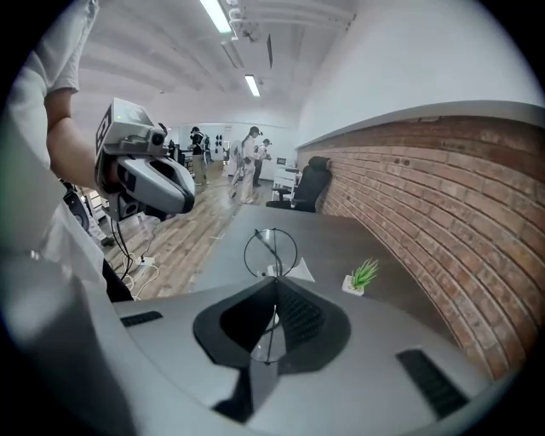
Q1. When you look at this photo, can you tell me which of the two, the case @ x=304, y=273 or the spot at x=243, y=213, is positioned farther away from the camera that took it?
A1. The spot at x=243, y=213, I'd say.

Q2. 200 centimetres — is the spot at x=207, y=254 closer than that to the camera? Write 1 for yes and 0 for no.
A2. 1

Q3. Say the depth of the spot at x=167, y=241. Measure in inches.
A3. Estimated at 53.2 inches.

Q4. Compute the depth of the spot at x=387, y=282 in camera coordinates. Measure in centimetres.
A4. 34.7 centimetres from the camera.

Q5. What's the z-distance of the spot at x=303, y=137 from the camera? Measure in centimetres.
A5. Close to 282.3 centimetres.

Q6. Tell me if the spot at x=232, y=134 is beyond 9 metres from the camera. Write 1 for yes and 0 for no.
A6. 0

